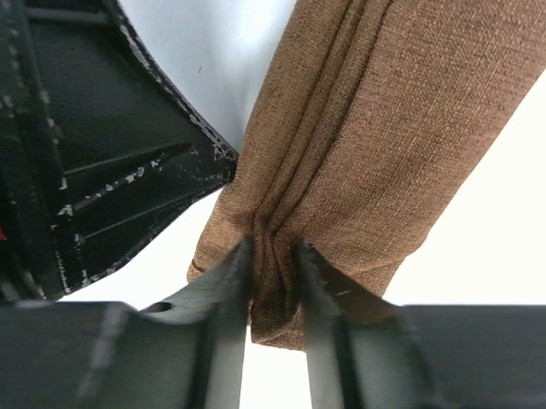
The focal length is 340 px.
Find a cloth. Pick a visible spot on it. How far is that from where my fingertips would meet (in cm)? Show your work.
Where the fingertips would meet: pixel (274, 240), depth ~ 14.9 cm
Cloth: pixel (387, 95), depth ~ 12.6 cm
Ahead = object depth - fingertip depth = 12.6 - 14.9 = -2.3 cm
Right of the fingertips ~ 4.3 cm
Down from the fingertips ~ -5.7 cm
Straight-line distance = sqrt(ahead**2 + right**2 + down**2) = sqrt((-2.3)**2 + 4.3**2 + (-5.7)**2) = 7.5 cm
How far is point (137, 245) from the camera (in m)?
0.11
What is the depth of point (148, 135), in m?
0.11
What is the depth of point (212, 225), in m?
0.16
